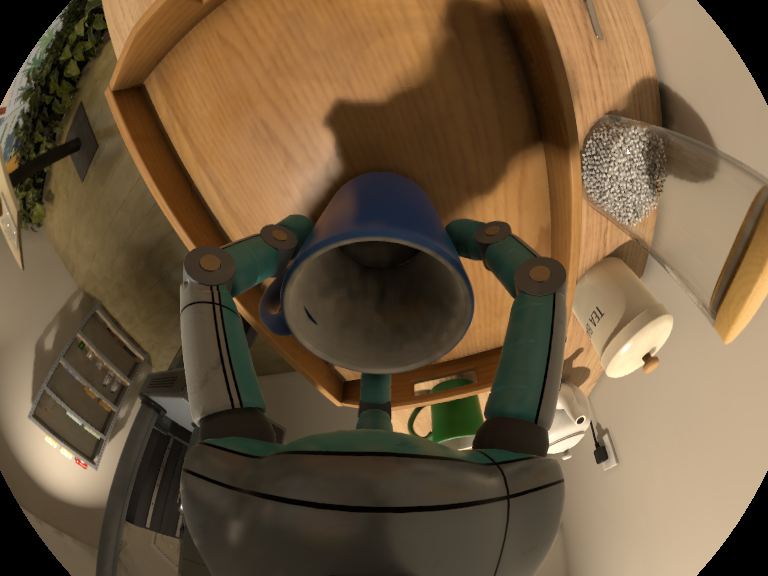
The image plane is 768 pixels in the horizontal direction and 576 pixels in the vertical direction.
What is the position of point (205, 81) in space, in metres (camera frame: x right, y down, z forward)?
(-0.138, -0.159, 0.117)

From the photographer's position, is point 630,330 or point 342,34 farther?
point 630,330

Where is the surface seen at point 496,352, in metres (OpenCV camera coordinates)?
(0.142, 0.081, 0.295)

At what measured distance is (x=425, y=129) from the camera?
15.3 centimetres

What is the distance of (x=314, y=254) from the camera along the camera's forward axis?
82mm

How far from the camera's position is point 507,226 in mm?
95

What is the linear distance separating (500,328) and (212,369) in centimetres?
29.1

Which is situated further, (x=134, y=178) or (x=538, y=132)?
(x=134, y=178)

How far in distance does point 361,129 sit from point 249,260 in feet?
0.424

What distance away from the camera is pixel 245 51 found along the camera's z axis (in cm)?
10.8

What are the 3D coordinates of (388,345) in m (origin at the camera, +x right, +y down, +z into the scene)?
(0.002, 0.031, 0.137)

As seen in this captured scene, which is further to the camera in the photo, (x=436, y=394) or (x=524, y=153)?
(x=436, y=394)

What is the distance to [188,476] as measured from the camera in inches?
1.07

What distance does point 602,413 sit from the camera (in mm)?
388

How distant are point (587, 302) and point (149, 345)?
3.360 meters

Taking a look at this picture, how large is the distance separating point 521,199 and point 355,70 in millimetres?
159

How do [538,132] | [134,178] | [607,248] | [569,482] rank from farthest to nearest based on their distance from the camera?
[134,178], [569,482], [607,248], [538,132]

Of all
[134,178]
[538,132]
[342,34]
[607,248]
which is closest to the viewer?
[342,34]

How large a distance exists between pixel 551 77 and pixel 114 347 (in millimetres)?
3900

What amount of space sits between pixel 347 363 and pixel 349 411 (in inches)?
61.37

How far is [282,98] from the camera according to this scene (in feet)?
0.446

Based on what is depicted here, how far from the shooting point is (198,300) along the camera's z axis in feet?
0.184

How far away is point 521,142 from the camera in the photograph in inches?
5.96
